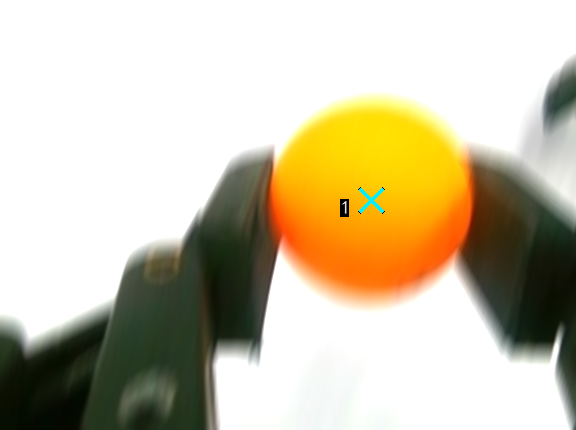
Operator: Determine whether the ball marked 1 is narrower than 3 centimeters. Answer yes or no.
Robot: no
